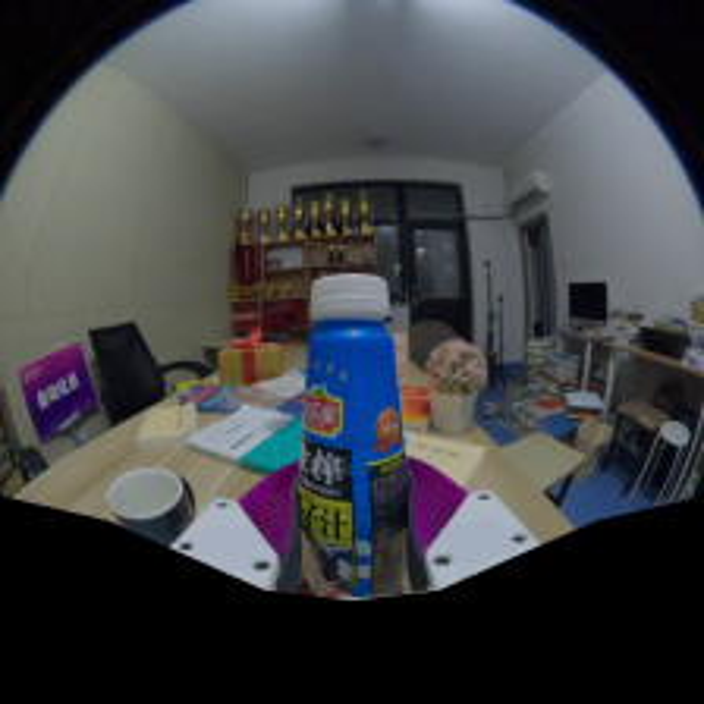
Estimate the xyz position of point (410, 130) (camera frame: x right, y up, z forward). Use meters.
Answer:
(0.661, 2.578, 2.372)

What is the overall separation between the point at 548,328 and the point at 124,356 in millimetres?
4339

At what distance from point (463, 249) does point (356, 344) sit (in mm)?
3817

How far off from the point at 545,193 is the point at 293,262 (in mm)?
3240

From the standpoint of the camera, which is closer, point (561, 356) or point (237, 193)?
point (561, 356)

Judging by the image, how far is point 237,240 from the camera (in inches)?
125.28

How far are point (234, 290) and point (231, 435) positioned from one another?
3148mm

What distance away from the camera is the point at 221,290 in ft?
9.601

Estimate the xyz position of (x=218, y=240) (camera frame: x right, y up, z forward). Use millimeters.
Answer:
(-1581, 1286, 2745)

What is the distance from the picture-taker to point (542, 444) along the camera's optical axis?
837mm

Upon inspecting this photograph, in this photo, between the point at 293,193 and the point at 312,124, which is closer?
the point at 312,124

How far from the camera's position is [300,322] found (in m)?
3.217

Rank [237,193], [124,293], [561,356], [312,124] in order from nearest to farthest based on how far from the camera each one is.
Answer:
1. [124,293]
2. [561,356]
3. [312,124]
4. [237,193]

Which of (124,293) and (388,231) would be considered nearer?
(124,293)

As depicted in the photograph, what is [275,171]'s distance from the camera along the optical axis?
320.3cm

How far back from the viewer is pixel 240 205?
319.6cm

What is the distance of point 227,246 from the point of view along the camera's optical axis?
2988mm

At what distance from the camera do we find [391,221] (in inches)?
130.70

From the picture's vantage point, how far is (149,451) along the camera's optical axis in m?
0.372

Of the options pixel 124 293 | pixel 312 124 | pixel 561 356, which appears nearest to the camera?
pixel 124 293

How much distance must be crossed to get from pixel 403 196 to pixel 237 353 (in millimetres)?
3404

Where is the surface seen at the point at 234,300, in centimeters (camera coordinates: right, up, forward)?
(-150.5, 63.4, 319.3)

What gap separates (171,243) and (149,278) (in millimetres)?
441
